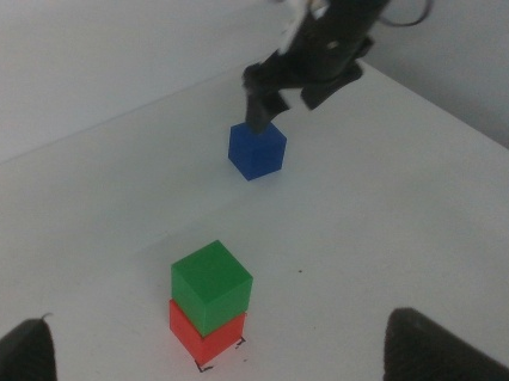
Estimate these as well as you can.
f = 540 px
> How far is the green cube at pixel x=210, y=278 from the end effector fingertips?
327 millimetres, roughly.
